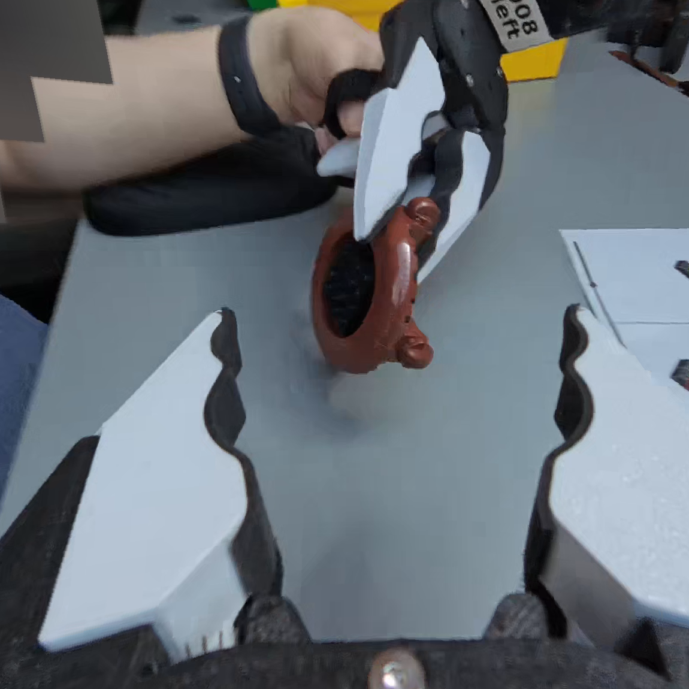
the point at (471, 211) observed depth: 0.230 m
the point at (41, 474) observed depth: 0.235 m
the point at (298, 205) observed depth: 0.361 m
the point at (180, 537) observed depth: 0.072 m
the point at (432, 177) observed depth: 0.246 m
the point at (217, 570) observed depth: 0.069 m
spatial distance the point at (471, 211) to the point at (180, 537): 0.202 m
